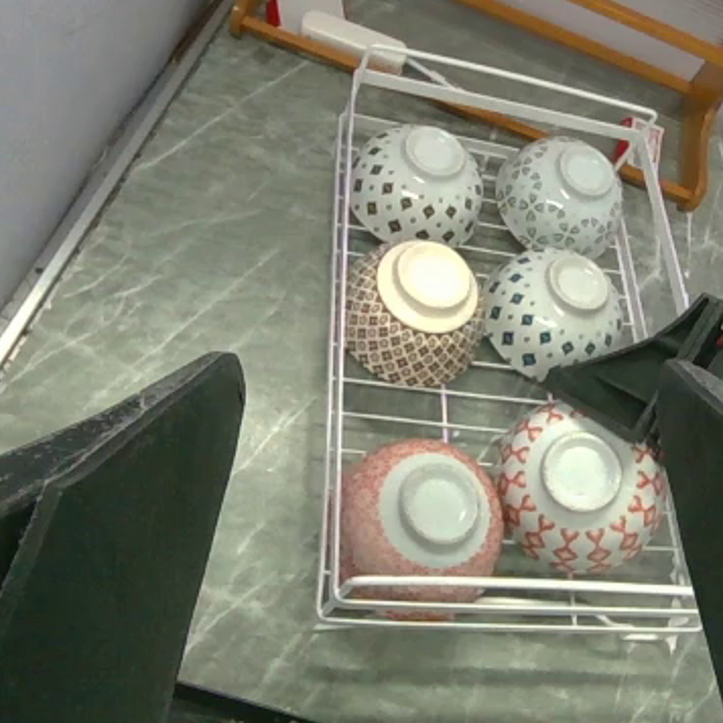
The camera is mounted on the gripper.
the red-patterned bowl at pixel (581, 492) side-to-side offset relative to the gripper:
right by 7.6cm
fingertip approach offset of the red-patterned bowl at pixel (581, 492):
13.5cm
